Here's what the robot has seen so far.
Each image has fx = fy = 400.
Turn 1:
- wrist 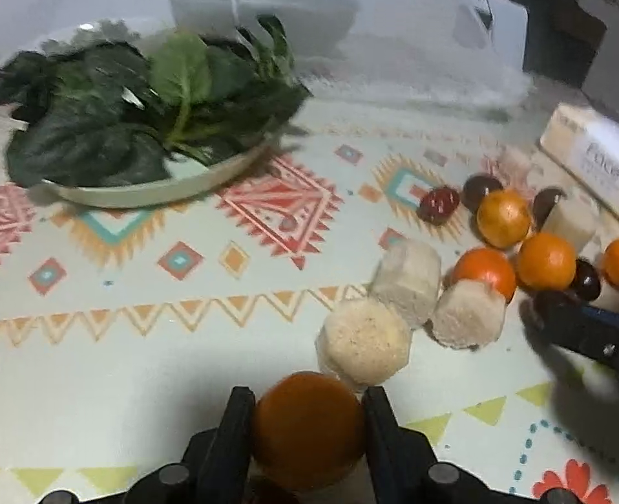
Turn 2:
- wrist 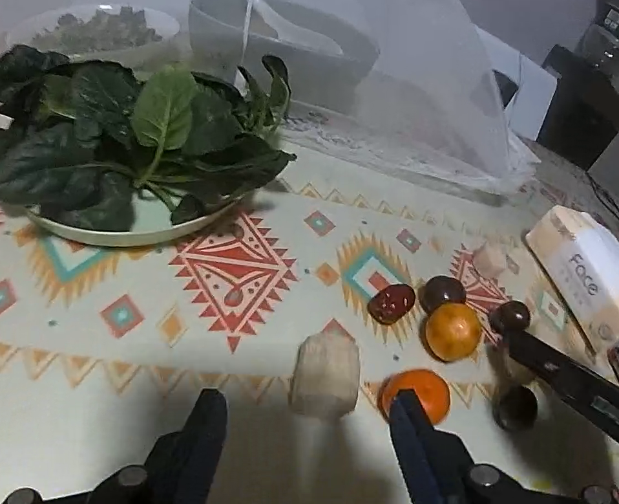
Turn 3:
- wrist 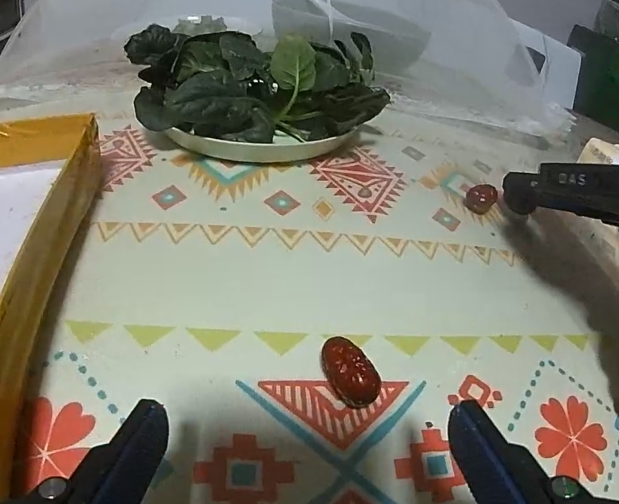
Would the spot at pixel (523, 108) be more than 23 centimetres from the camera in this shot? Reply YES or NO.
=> YES.
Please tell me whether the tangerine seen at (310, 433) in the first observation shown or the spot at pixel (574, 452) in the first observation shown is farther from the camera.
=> The spot at pixel (574, 452) in the first observation shown.
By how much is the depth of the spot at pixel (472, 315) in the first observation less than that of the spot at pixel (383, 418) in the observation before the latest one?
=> 3.4 centimetres.
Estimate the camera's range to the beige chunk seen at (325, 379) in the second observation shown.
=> 16.2 centimetres.
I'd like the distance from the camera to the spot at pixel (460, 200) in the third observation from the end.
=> 23.0 centimetres.
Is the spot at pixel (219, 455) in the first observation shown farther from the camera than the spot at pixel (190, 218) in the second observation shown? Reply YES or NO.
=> NO.
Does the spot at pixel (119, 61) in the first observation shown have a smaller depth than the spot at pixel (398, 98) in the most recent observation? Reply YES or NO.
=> YES.
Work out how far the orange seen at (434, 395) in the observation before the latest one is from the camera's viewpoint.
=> 17.4 centimetres.
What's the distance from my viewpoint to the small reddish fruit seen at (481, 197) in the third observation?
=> 27.1 centimetres.
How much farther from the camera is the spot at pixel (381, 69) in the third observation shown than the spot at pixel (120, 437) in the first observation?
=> 25.6 centimetres.
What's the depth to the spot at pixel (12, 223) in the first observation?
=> 18.8 centimetres.
